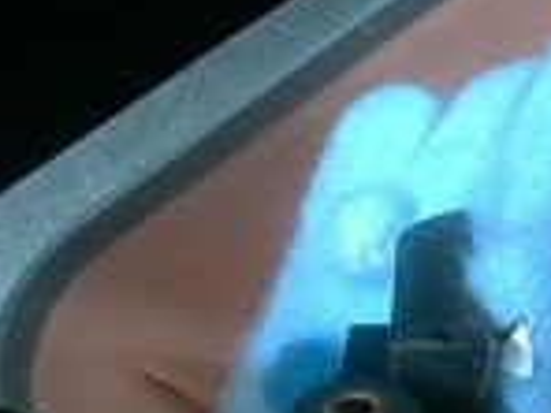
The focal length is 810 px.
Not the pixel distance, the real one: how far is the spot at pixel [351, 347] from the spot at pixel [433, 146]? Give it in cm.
3.1
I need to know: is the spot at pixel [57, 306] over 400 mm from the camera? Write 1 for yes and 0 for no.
0
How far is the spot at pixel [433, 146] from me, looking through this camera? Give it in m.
0.101
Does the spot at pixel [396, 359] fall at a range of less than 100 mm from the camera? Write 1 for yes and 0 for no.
1
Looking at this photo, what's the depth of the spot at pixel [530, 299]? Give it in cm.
7.9
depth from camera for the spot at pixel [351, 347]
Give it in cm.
8.4
